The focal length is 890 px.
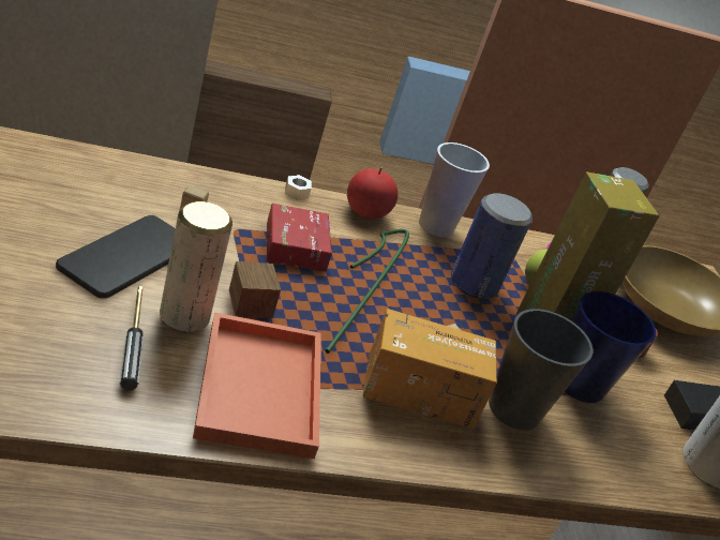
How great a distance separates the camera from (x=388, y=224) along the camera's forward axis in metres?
1.209

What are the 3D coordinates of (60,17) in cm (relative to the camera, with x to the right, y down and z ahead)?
(-72.0, -60.7, 215.7)

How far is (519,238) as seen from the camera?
1.075m

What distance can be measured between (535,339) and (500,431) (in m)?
0.106

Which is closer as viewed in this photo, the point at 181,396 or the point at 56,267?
the point at 181,396

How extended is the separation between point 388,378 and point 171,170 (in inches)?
17.60

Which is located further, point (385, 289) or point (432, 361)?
point (385, 289)

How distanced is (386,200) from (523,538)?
107.0 centimetres

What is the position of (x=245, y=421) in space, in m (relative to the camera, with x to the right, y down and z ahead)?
(-0.108, 0.144, 0.849)

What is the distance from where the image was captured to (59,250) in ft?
3.210

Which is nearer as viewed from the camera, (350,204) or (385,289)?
(385,289)

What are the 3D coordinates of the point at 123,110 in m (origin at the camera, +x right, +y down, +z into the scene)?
(-0.611, -0.412, 2.318)

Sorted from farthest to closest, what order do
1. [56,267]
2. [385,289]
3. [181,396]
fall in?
[385,289] → [56,267] → [181,396]

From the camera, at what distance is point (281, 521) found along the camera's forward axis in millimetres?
1798

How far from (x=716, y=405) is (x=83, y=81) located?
1808 millimetres

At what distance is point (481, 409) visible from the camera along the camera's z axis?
0.916m

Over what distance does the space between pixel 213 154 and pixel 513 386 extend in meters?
1.799

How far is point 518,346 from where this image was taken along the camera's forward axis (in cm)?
89.9

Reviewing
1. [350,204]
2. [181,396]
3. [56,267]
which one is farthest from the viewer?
[350,204]

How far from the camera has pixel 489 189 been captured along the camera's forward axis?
2.337 meters

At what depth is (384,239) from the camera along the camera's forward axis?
45.85 inches

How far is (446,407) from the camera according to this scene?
919mm

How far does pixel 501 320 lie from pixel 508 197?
0.153 meters
